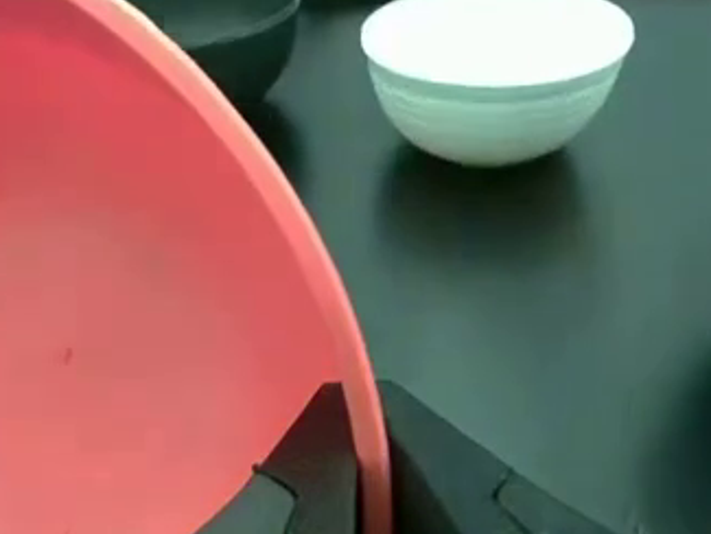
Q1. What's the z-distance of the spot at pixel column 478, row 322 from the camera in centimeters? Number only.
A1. 31.2

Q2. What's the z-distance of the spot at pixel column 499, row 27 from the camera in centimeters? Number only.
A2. 46.5

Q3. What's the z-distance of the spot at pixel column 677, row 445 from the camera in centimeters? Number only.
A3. 25.9

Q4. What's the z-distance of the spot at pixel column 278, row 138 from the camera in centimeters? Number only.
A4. 44.8

